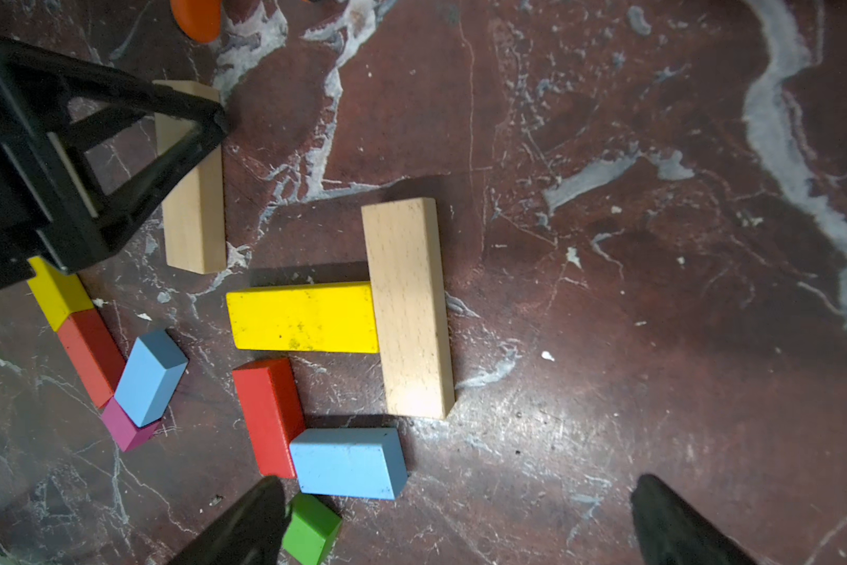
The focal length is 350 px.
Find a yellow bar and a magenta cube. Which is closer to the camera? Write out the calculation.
Yellow bar: at (292, 317), depth ~ 17.5 cm
Magenta cube: at (124, 430), depth ~ 24.7 cm
Depths: 17.5 < 24.7
Closer to the camera: yellow bar
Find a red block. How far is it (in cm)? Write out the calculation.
Location: (263, 380)
Edge pixels: (259, 360), (289, 478)
Apparent span = sqrt((289 - 259)**2 + (478 - 360)**2) = 122 px
Real span ~ 6.3 cm
Distance = focal length * real span / apparent span = 350 * 6.3 / 122 = 18.1 cm
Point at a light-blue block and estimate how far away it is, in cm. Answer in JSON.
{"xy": [347, 461], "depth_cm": 18.0}
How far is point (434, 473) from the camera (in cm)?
18.2
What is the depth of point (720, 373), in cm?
12.9
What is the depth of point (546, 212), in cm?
14.0
